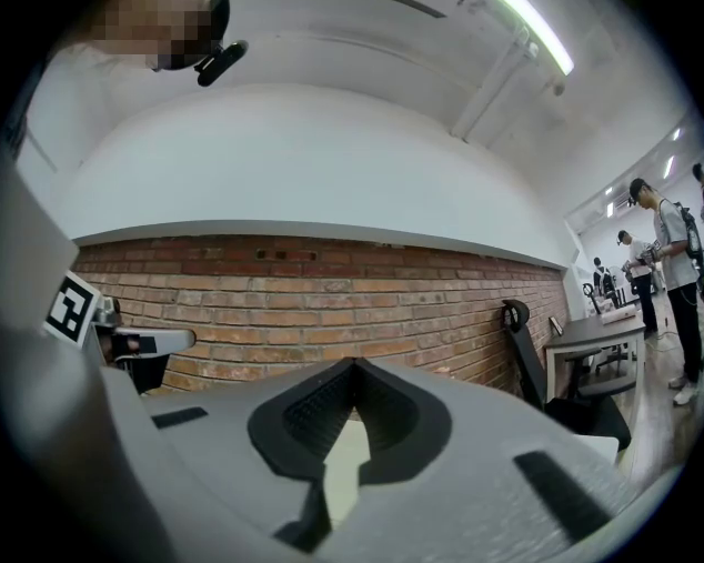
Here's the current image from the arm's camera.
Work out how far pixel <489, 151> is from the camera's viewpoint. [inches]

Approximately 58.3in.

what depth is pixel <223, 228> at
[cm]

It's about 47.9cm away.

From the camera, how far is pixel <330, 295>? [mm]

Estimated at 590mm.

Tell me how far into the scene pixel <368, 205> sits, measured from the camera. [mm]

Pixel <368, 205> sits about 579mm away.

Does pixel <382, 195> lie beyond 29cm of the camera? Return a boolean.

True

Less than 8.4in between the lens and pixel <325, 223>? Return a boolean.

False

